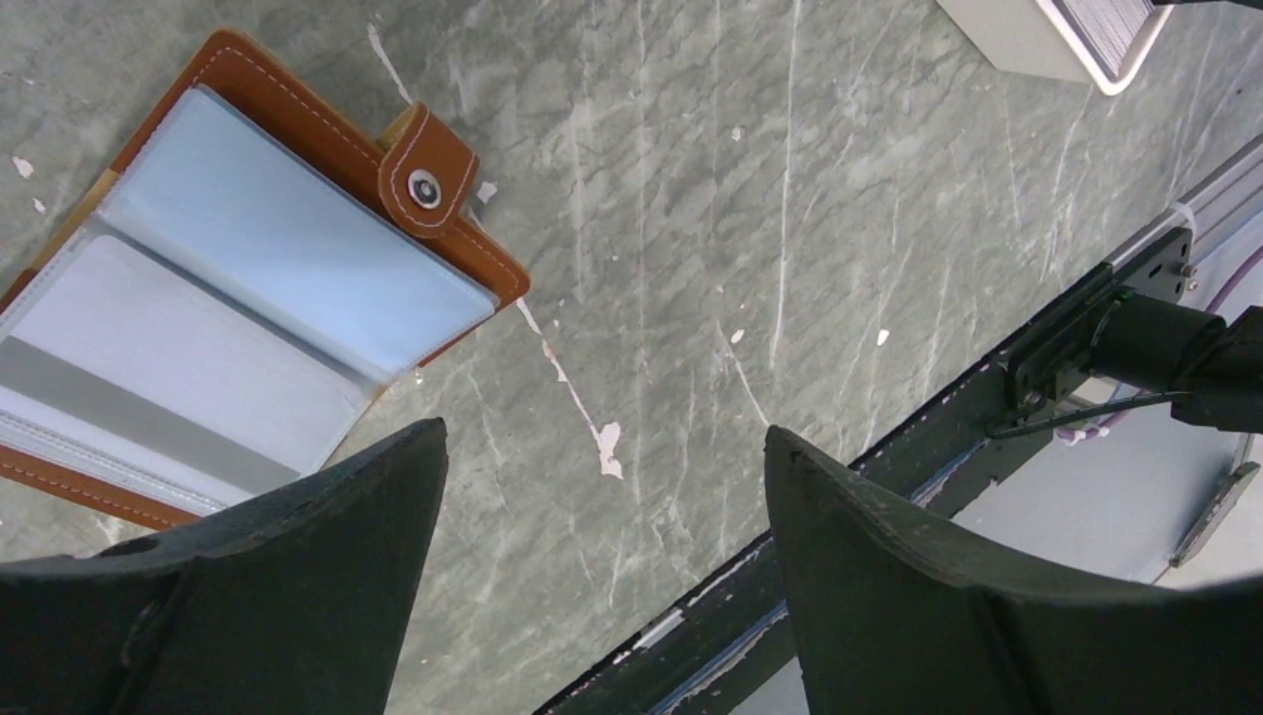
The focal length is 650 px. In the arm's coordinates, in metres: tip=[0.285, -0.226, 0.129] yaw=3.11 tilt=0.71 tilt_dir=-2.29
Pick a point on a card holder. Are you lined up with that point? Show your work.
Card holder: pixel (405, 178)
Going straight down, the gripper lands at: (466, 310)
Offset right in the image ≈ -0.030 m
Offset up in the image ≈ 0.056 m
Image right, in the arm's axes = (cos(yaw), sin(yaw)) = (cos(3.11), sin(3.11)) = (-1.000, 0.032)
Image up, in the arm's axes = (-sin(yaw), cos(yaw)) = (-0.032, -1.000)
Move = offset right × image right + offset up × image up = -0.030 × (-1.000, 0.032) + 0.056 × (-0.032, -1.000) = (0.028, -0.057) m
Goal = tip + move = (0.285, -0.226) + (0.028, -0.057) = (0.313, -0.283) m
Distance to move = √(0.028² + (-0.057)²) = 0.064 m
Lined up (within 0.02 m)? 0.064 ≥ 0.02, so no
